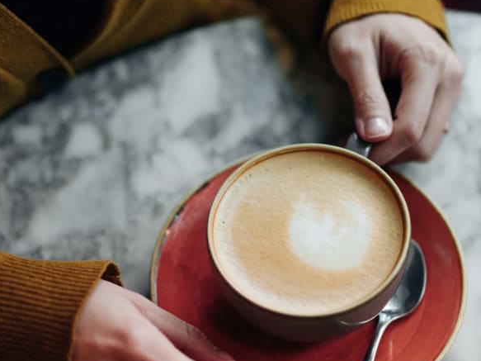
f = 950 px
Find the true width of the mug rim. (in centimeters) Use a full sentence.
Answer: To fit around the mug rim, the fingers should spread 10.2 centimetres.
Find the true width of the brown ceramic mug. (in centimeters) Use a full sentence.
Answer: To fit around the brown ceramic mug, the fingers should spread 10.0 centimetres.
